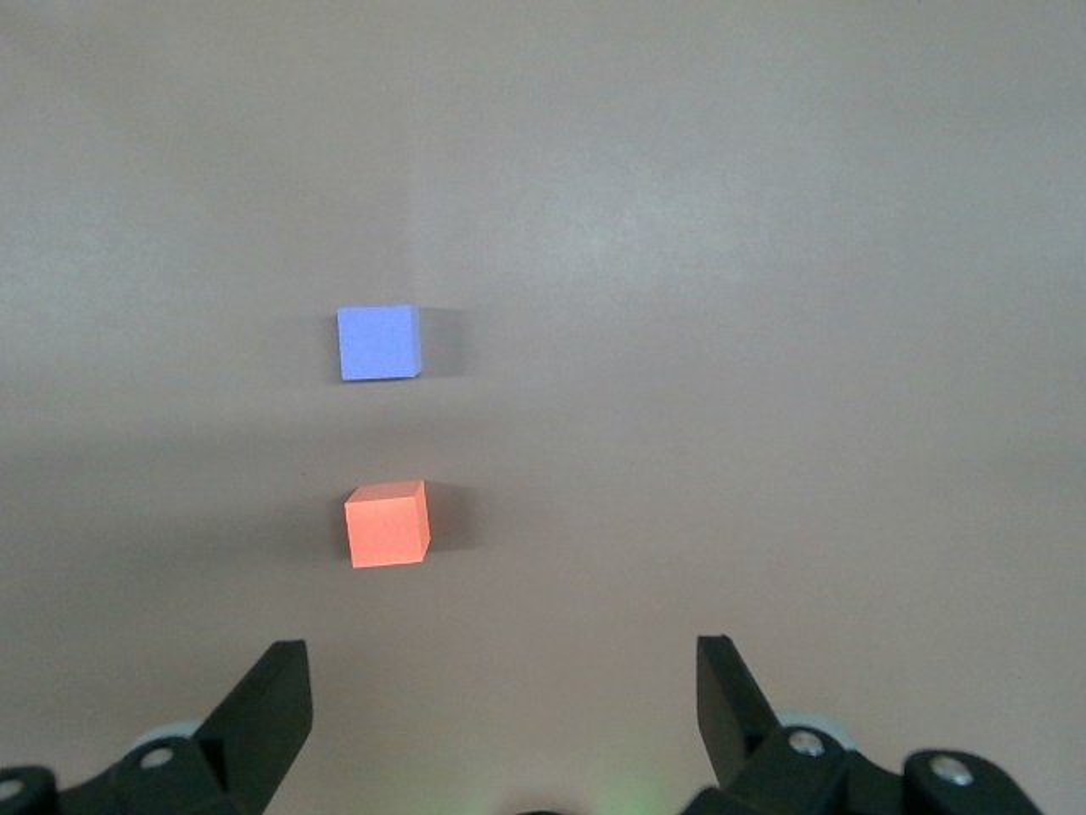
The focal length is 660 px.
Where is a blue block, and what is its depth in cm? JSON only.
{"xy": [379, 335], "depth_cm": 55.3}
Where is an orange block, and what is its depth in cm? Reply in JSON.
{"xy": [386, 513], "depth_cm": 57.6}
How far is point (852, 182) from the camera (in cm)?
61.4
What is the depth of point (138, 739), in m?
0.659
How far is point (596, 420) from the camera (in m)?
0.637
